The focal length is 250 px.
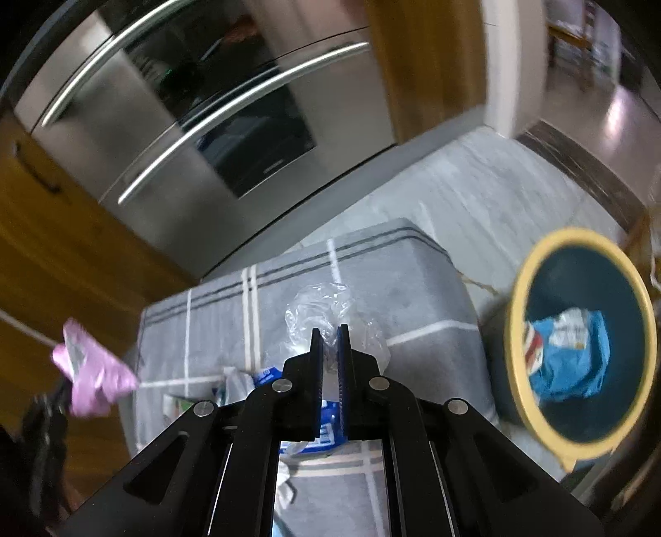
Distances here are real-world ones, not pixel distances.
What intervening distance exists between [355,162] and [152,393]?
0.62 m

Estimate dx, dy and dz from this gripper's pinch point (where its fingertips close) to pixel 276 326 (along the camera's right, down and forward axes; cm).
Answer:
(-6.7, 2.8, 17.0)

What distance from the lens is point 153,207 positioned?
370 mm

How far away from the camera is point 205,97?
0.952ft

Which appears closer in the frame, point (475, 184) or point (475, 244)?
point (475, 244)

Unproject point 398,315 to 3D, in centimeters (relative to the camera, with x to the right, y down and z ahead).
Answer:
(7.1, 4.5, 26.0)

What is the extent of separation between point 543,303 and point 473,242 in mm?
239

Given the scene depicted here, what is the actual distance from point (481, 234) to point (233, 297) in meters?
0.53

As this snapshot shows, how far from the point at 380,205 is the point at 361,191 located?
0.06 m

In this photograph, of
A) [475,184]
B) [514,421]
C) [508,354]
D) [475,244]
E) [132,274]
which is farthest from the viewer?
[475,184]

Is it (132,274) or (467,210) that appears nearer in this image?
(132,274)

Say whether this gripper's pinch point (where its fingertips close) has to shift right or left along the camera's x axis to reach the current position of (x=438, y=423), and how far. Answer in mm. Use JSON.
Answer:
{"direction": "right", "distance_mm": 33}

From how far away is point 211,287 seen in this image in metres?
0.36

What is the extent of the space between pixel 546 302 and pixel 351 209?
0.51m

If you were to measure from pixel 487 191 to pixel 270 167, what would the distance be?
0.54m

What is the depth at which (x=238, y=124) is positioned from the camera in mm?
356

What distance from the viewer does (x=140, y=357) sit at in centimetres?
34.1

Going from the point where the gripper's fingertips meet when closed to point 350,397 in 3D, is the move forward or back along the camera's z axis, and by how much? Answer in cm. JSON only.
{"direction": "back", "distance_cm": 5.6}

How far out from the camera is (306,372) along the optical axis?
8.6 cm

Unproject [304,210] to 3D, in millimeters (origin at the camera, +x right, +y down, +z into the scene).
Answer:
(-62, -146, 582)

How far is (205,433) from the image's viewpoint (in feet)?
0.17

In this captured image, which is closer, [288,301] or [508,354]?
[508,354]

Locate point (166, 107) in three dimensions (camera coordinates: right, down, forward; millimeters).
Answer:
(-250, -251, 264)

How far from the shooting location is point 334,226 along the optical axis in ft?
2.10

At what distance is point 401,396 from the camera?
0.07 m

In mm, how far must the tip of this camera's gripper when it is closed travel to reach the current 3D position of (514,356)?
163

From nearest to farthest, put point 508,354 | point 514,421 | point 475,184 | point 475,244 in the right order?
point 508,354 → point 514,421 → point 475,244 → point 475,184
